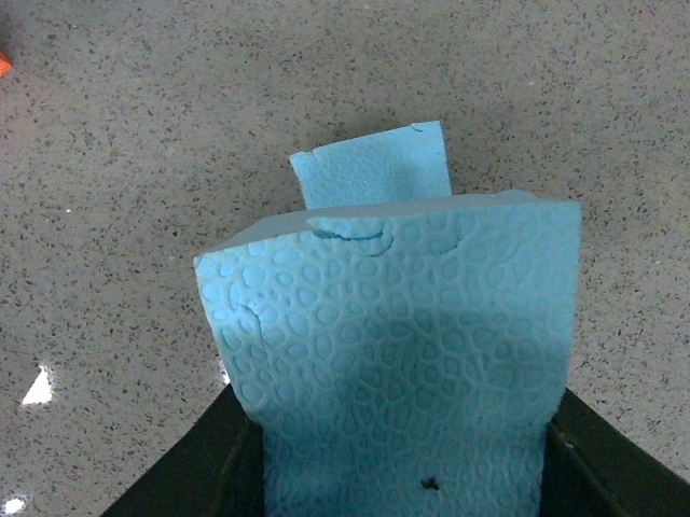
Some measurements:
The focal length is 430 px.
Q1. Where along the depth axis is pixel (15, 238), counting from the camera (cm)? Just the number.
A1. 22

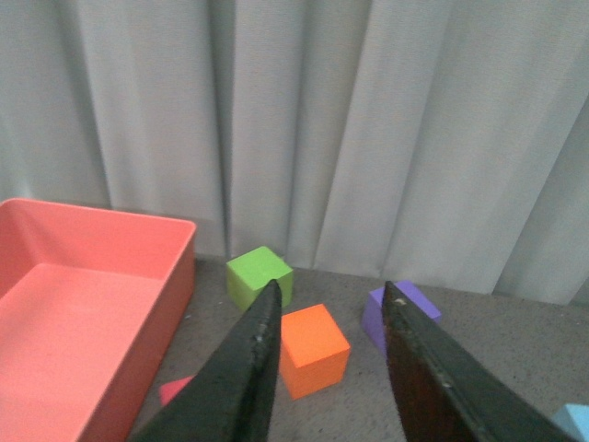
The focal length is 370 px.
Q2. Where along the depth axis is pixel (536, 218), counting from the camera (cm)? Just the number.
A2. 48

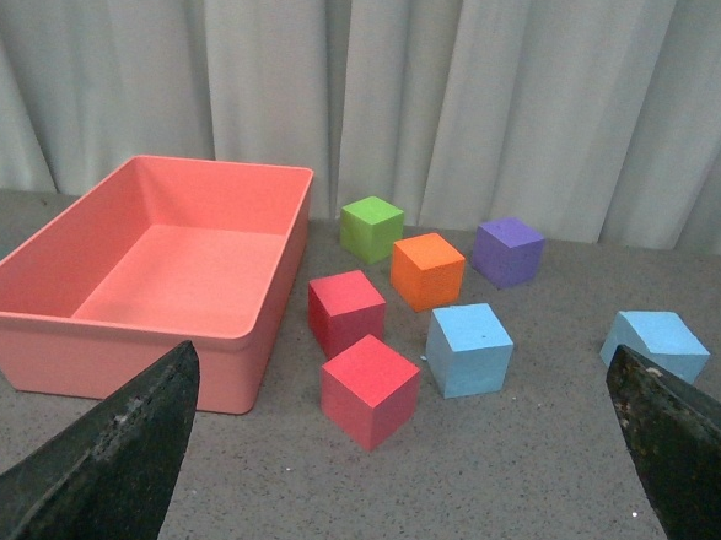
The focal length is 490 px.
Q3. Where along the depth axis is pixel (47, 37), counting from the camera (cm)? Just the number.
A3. 65

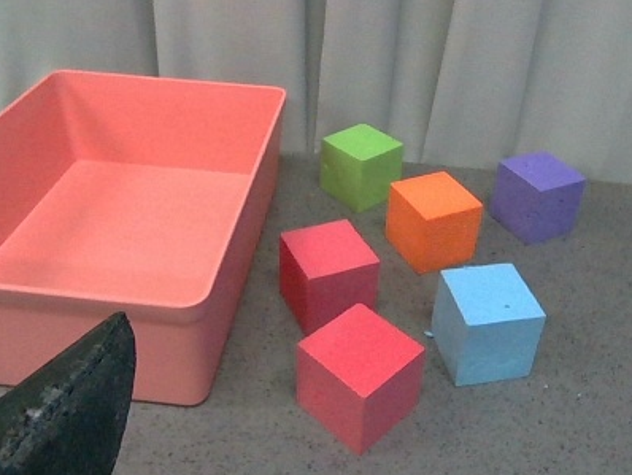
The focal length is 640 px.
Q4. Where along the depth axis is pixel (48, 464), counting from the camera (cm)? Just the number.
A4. 8

